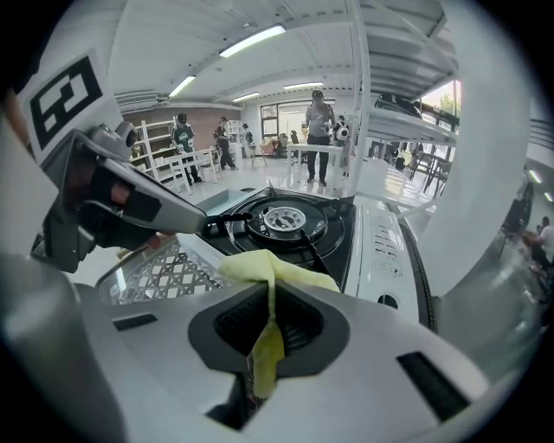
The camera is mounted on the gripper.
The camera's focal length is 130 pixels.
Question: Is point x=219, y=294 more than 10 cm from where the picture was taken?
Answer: no

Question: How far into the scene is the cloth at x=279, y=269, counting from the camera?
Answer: about 11.1 cm

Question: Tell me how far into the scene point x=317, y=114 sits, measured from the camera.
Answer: about 184.6 cm

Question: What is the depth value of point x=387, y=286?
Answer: about 9.9 cm

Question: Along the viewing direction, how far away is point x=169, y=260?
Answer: about 24.7 cm

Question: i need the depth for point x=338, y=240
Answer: about 16.3 cm

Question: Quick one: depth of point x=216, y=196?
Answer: about 42.9 cm

